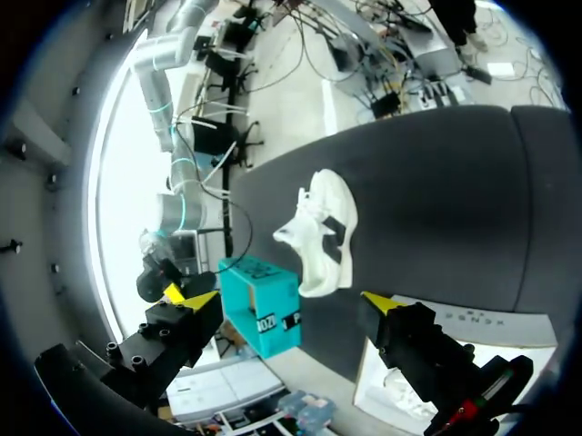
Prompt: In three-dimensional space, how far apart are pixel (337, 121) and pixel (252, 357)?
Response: 3.71 m

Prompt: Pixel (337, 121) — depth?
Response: 1.32 m

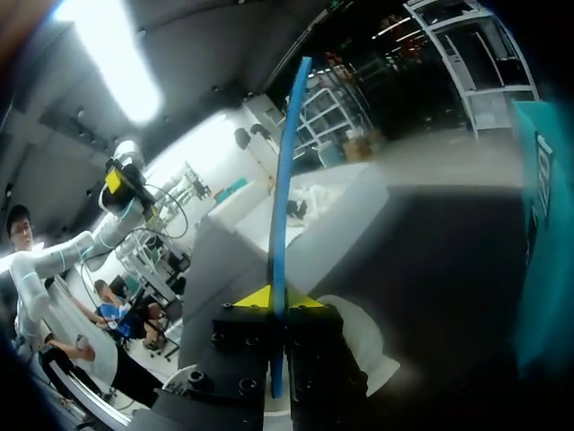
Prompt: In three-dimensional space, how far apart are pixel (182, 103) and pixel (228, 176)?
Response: 2.22 m

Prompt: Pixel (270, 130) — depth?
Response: 4.60 m

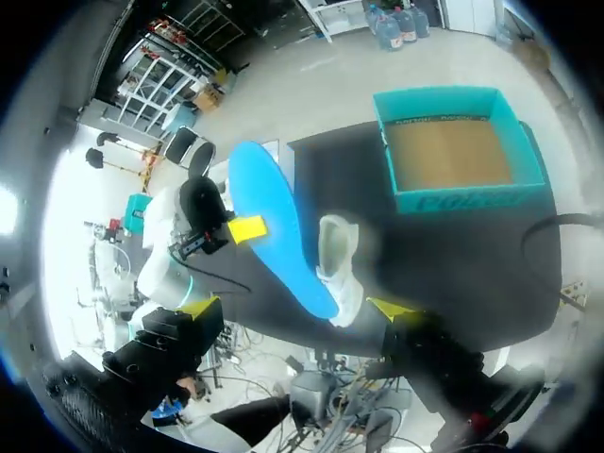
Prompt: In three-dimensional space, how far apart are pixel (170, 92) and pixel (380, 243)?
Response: 4.20 m

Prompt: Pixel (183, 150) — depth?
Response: 1.39 m

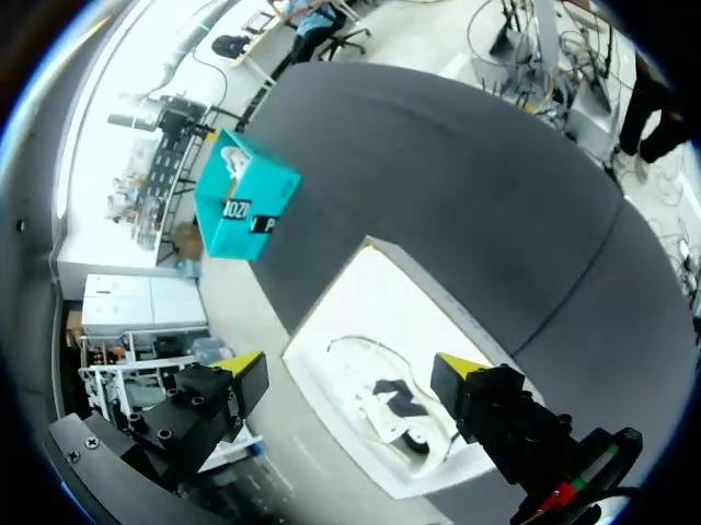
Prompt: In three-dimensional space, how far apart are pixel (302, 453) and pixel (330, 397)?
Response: 1.89 m

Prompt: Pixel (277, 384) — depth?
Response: 1.76 m

